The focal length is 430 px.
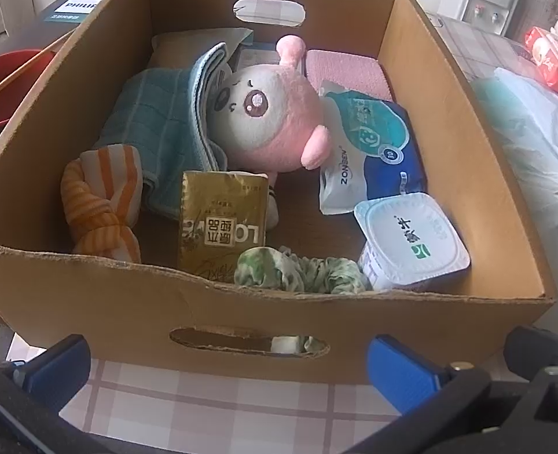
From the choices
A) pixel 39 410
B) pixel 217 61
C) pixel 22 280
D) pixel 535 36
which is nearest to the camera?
pixel 39 410

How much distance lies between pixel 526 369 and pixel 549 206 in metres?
0.20

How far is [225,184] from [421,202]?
0.412ft

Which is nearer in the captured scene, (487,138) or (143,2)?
(487,138)

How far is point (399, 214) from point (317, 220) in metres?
0.07

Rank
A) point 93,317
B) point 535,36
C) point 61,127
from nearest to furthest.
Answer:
point 93,317 < point 61,127 < point 535,36

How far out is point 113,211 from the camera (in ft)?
0.74

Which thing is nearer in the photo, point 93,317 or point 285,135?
point 93,317

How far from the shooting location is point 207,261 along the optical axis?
256mm

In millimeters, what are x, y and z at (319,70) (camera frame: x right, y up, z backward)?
(43, 156, -413)

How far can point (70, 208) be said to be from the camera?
0.708 ft

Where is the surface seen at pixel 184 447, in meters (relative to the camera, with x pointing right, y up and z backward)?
(-0.049, -0.119, -0.208)

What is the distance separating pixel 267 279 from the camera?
0.22m

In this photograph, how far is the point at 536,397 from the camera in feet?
0.24

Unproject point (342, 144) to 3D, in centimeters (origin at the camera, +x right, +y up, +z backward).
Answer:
(4.7, 6.0, -31.4)

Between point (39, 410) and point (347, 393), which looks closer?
point (39, 410)

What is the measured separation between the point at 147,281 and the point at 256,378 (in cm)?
11.8

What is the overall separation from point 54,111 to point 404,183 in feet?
0.80

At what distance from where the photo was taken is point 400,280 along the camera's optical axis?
0.22 meters

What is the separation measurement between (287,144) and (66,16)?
0.59m

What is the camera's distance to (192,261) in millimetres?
256

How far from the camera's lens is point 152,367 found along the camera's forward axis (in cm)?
23.2

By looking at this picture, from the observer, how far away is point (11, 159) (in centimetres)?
17.9
